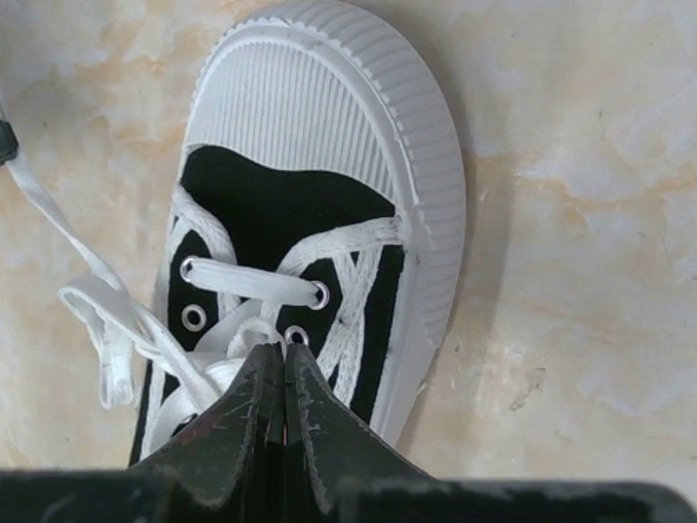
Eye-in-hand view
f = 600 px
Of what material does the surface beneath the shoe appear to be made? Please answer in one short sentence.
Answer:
The surface appears to be made of polished marble or marble-effect tile.
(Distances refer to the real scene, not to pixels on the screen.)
Can you measure point (275, 179) to point (238, 442)?
Answer:
about 11 cm
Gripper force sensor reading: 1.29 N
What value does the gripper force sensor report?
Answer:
1.29 N
Looking at this photo, what's the depth of point (38, 40)?
Answer:
about 27 cm
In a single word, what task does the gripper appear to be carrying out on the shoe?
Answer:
Lacing
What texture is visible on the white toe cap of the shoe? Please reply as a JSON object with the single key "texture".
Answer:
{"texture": "ridged"}
Would you say the eyelets at pixel (191, 271) sits under 40 cm away from the camera? Reply YES or NO.
Answer:
YES
